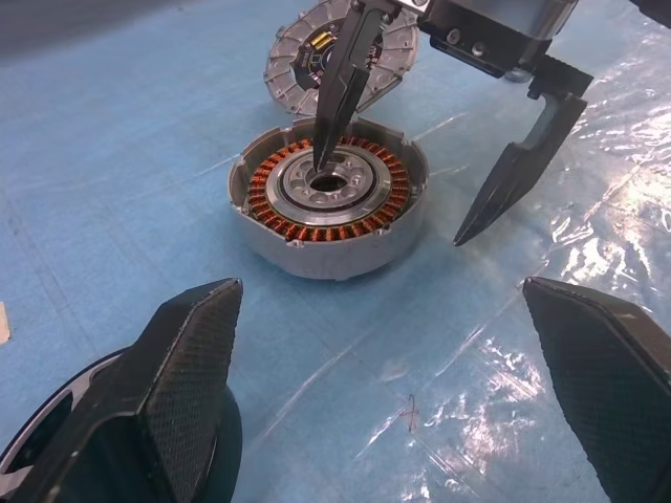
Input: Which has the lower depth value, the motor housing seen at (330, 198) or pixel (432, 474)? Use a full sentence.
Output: Between the motor housing seen at (330, 198) and pixel (432, 474), the one closer to the camera is pixel (432, 474).
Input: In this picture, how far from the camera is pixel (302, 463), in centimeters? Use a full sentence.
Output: Measured from the camera, pixel (302, 463) is 15.1 centimeters away.
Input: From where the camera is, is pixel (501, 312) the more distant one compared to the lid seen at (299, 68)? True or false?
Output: False
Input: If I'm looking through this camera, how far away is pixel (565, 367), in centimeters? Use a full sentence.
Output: In camera coordinates, pixel (565, 367) has a depth of 8.6 centimeters.
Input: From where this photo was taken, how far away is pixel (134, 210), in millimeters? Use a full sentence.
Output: Relative to the camera, pixel (134, 210) sits at a depth of 241 millimeters.
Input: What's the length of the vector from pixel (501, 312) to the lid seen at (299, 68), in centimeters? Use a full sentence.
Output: The estimated distance from the lid seen at (299, 68) to pixel (501, 312) is 18.2 centimeters.
